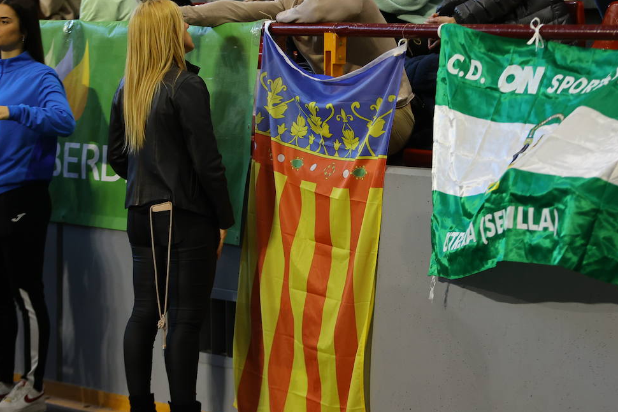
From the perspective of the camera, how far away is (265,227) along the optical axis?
10.1 meters

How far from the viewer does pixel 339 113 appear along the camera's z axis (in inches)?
374

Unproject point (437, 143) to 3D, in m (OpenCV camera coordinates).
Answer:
(0.52, -0.25, 8.76)

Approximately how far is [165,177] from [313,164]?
686 mm

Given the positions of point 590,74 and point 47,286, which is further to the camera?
point 47,286

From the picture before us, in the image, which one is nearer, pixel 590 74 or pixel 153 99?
pixel 590 74

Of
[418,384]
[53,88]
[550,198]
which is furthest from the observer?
[53,88]

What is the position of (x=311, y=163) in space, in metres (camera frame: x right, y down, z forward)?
(0.01, -0.19, 9.71)

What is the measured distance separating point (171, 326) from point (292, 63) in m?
1.31

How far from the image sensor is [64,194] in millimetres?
11746

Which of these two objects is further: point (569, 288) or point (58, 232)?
point (58, 232)

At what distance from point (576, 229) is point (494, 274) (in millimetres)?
1032

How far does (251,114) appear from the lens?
1019 cm

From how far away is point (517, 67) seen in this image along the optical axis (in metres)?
8.43

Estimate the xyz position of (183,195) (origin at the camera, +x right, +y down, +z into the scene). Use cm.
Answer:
(-56, -5, 950)

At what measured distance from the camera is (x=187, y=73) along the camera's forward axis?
9574 mm

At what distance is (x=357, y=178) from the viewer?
9.46m

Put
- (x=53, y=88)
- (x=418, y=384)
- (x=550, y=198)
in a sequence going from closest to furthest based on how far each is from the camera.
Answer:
(x=550, y=198) < (x=418, y=384) < (x=53, y=88)

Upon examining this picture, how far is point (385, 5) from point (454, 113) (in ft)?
12.4

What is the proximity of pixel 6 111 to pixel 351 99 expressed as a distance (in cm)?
196

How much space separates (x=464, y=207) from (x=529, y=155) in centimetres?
61

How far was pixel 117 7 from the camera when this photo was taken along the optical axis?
1196 cm

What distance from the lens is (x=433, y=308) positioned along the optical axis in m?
9.12
